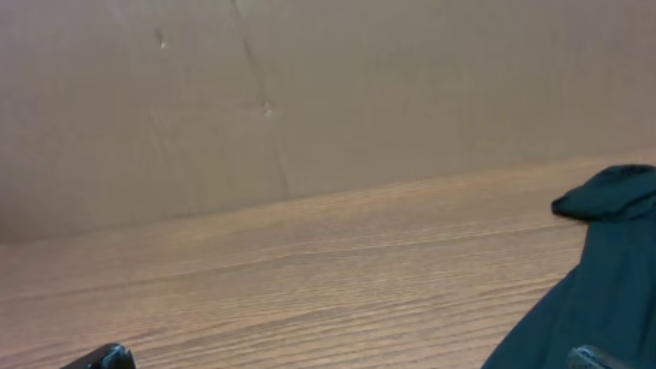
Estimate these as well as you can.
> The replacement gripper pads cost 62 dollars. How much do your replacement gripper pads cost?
62 dollars
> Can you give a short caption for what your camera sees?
A dark teal cloth lies at the right side of a wood-grain table in front of a plain brownish panel.
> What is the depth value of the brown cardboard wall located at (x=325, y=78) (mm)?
The depth is 575 millimeters.
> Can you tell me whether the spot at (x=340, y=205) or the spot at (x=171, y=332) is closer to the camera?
It looks like the spot at (x=171, y=332) is nearer.
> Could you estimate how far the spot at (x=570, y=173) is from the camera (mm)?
Its depth is about 556 millimeters.
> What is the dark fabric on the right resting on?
The wooden table
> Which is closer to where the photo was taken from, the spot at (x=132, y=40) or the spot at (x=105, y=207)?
The spot at (x=132, y=40).
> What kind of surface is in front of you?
A wood-grain tabletop
